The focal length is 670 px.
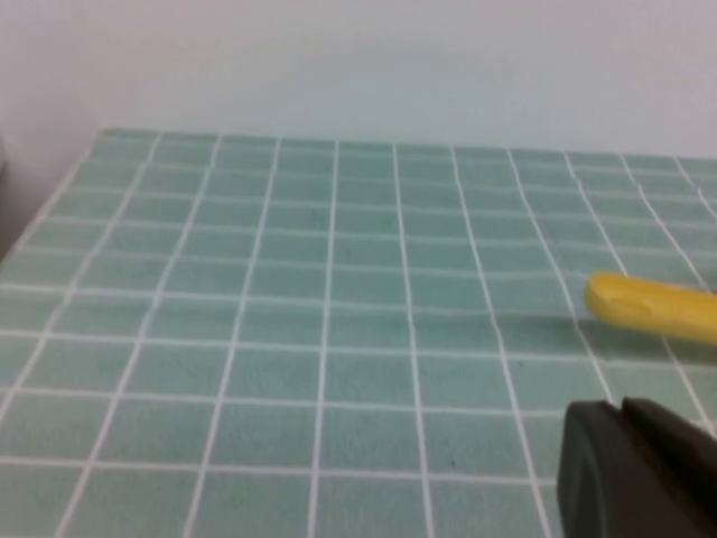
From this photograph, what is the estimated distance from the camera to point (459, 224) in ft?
1.69

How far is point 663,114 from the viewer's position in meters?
0.61

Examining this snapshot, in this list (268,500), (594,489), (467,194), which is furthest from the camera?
(467,194)

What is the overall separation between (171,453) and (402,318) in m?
0.16

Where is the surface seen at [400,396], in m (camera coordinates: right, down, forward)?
(0.024, 0.063, 0.362)

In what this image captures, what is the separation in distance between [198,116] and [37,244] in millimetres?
208

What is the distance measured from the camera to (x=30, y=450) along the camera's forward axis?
0.32 m

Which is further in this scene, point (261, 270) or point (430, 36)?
point (430, 36)

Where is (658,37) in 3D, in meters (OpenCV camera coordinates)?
(0.252, -0.201, 0.567)

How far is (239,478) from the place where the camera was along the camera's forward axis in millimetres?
314

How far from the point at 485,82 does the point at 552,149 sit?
3.74 inches

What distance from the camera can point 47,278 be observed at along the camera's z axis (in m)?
0.43

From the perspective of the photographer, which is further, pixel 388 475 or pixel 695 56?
pixel 695 56

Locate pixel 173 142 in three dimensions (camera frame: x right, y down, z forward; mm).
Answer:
(-159, -119, 594)

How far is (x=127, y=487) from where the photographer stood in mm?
306

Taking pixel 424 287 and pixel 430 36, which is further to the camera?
pixel 430 36

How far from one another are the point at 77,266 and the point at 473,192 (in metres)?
0.31

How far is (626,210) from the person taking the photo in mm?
549

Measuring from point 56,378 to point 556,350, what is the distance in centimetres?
27.8

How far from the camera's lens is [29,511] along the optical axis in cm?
29.3

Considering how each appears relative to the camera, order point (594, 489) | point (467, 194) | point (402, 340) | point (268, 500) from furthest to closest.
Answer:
point (467, 194)
point (402, 340)
point (268, 500)
point (594, 489)

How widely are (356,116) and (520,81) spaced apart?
0.14 m

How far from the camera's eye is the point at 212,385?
0.36 m
